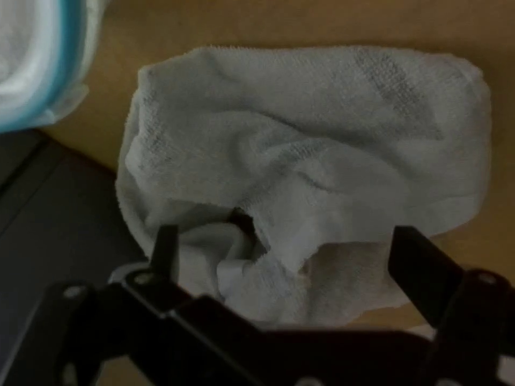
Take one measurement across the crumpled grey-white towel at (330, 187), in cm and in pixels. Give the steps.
Actual span: about 19.0 cm
Edge pixels: (115, 187), (487, 187)
Apparent span = 487 - 115 = 372 px
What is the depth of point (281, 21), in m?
0.17
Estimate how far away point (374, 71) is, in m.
0.16
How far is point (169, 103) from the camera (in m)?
0.17
